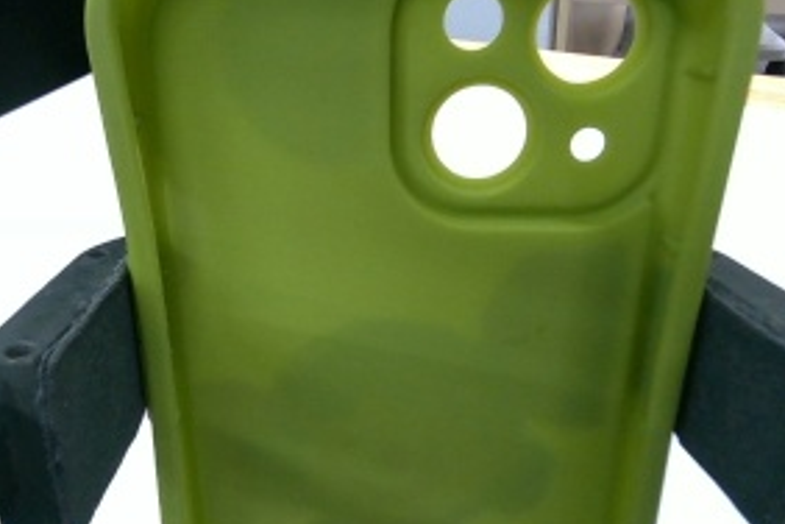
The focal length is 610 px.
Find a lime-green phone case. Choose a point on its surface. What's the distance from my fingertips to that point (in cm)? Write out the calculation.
Where the fingertips would meet: at (388, 274), depth ≈ 11.2 cm
Lime-green phone case: at (407, 313), depth ≈ 8.3 cm
Ahead = object depth − fingertip depth = 8.3 − 11.2 = -2.9 cm
Right of the fingertips ≈ 0.0 cm
Down from the fingertips ≈ 0.3 cm
Total distance = √(ahead² + right² + down²) = √((-2.9)² + 0.0² + 0.3²) = 2.9 cm
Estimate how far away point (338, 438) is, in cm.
9.1
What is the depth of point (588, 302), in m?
0.08
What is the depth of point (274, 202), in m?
0.08
